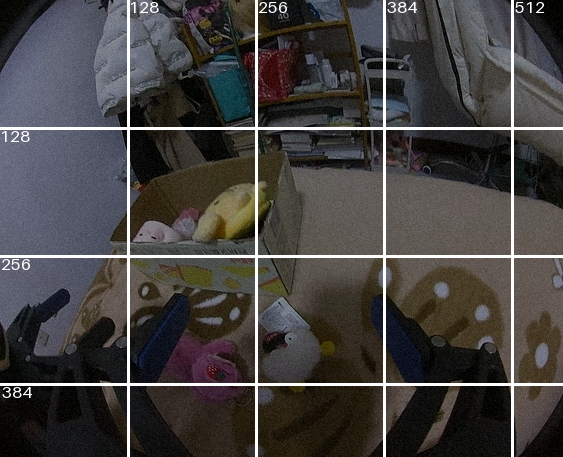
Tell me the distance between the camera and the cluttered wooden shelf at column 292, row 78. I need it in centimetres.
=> 79.0 cm, roughly.
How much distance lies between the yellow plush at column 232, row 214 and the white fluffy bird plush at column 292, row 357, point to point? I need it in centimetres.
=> About 14.0 cm, straight-line.
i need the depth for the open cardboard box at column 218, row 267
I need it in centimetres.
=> It's 22.1 cm away.
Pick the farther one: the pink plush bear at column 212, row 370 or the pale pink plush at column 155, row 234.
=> Probably the pale pink plush.
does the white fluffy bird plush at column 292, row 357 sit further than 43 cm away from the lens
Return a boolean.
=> false
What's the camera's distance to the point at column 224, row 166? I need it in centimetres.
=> 29.0 cm.
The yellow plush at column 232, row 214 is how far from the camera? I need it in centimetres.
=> Its depth is about 18.6 cm.
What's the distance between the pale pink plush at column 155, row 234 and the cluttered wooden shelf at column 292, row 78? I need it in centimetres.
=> roughly 89.8 cm
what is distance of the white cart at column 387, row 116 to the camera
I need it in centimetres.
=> Around 72.1 cm.
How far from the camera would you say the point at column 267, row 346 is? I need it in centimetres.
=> It's about 19.9 cm away.
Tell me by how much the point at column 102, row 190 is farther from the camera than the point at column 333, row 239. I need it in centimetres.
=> Close to 61.2 cm.
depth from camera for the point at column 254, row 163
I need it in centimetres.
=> I'd say 28.0 cm.
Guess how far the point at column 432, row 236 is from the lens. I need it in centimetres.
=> About 25.3 cm.
